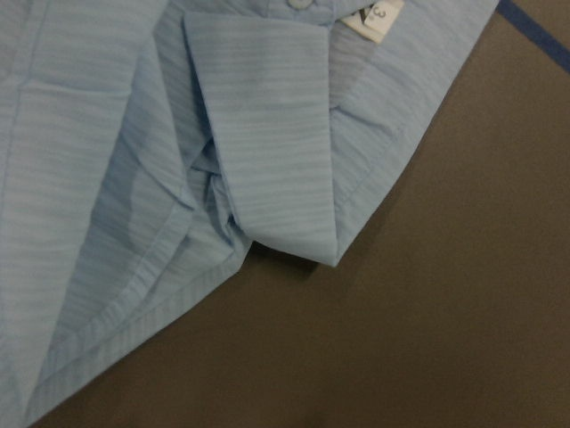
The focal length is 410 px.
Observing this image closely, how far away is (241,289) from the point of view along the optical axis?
18.9cm

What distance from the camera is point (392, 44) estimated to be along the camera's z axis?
0.203 meters

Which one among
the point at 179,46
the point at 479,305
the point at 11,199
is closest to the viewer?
the point at 11,199

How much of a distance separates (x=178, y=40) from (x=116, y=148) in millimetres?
57

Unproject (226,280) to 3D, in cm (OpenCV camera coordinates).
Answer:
(-2.7, 3.1, 18.8)

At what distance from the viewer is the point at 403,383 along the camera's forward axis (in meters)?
0.203

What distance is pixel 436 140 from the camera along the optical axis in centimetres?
20.8

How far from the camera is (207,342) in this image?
18.6 cm

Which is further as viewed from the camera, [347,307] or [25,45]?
[347,307]

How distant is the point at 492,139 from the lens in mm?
215

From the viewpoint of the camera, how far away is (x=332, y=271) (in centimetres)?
19.8

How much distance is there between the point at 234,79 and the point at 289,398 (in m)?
0.150

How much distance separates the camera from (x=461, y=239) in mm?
210

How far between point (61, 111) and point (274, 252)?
0.351ft

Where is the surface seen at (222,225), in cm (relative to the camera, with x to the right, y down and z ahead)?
(-2.9, 0.6, 18.4)

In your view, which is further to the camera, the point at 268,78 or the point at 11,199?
the point at 268,78

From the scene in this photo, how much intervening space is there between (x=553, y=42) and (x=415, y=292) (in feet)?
0.513

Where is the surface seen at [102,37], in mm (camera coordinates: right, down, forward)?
(-73, -70, 164)

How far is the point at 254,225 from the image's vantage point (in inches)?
7.21

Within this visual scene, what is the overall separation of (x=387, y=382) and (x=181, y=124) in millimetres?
158

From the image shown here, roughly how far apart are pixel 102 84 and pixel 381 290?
0.509ft

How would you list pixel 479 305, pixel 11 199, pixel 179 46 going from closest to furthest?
pixel 11 199
pixel 179 46
pixel 479 305
